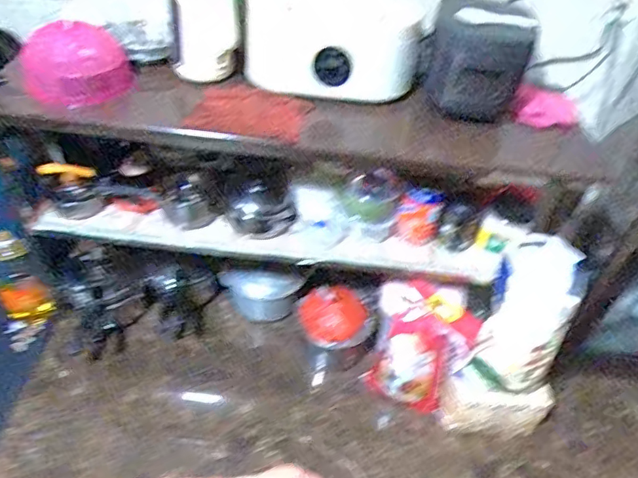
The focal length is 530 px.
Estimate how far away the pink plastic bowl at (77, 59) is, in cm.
124.0
